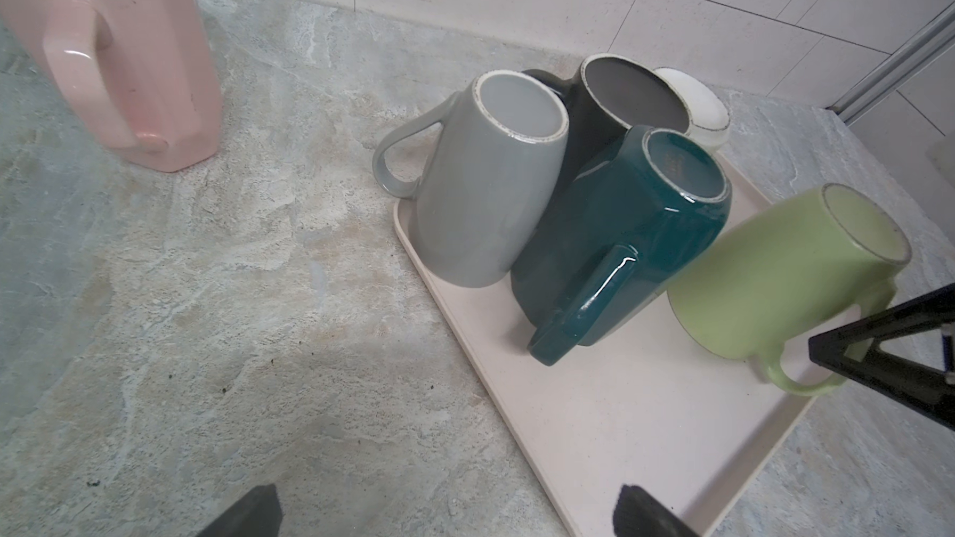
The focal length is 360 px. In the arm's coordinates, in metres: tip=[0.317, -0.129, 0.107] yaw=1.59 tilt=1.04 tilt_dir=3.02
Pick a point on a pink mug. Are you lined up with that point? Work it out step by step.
Pink mug: pixel (103, 19)
Spot straight below the gripper: (396, 521)
Gap right in the image ≈ -0.148 m
Gap up in the image ≈ 0.172 m
Image right, in the arm's axes = (cos(yaw), sin(yaw)) = (cos(1.59), sin(1.59)) = (-0.019, 1.000)
Image up, in the arm's axes = (-sin(yaw), cos(yaw)) = (-1.000, -0.019)
Move = gap right * image right + gap up * image up = -0.148 * (-0.019, 1.000) + 0.172 * (-1.000, -0.019) = (-0.169, -0.151) m
Target = tip + move = (0.317, -0.129) + (-0.169, -0.151) = (0.148, -0.280) m
Distance to move = sqrt((-0.169)^2 + (-0.151)^2) = 0.227 m
Lined up (within 0.02 m)? 0.227 >= 0.02, so no
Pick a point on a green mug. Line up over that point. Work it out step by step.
Green mug: pixel (817, 257)
Spot straight below the gripper: (396, 521)
Gap right in the image ≈ 0.226 m
Gap up in the image ≈ 0.121 m
Image right, in the arm's axes = (cos(yaw), sin(yaw)) = (cos(1.59), sin(1.59)) = (-0.019, 1.000)
Image up, in the arm's axes = (-sin(yaw), cos(yaw)) = (-1.000, -0.019)
Move = gap right * image right + gap up * image up = 0.226 * (-0.019, 1.000) + 0.121 * (-1.000, -0.019) = (-0.125, 0.224) m
Target = tip + move = (0.317, -0.129) + (-0.125, 0.224) = (0.192, 0.095) m
Distance to move = sqrt((-0.125)^2 + 0.224^2) = 0.257 m
Lined up before moving (within 0.02 m)? 0.257 >= 0.02, so no
